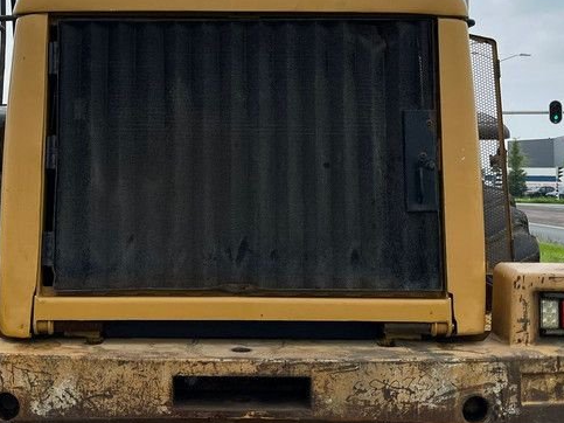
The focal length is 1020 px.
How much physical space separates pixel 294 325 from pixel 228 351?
0.31 m

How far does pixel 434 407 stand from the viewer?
124 inches

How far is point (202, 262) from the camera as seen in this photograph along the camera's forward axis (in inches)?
133

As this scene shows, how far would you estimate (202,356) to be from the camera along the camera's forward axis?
10.2ft

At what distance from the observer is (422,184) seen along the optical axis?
341cm

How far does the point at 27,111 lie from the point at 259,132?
0.77 metres

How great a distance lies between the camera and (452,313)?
11.1ft

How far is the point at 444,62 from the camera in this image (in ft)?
11.1

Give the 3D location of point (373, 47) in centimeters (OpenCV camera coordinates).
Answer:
(30, -55, 339)

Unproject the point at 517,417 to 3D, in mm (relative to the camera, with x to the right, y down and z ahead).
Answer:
(704, 612, 3178)

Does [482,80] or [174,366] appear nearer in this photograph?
[174,366]

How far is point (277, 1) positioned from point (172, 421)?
1367mm

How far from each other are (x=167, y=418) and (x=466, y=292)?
105cm

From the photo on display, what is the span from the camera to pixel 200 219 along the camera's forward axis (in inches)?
133

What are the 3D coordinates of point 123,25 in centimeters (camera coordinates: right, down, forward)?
(-53, -62, 334)

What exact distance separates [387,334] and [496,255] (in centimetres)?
78

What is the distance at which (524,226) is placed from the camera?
14.9 ft

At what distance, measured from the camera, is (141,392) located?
3083 millimetres

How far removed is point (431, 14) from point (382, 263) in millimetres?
842
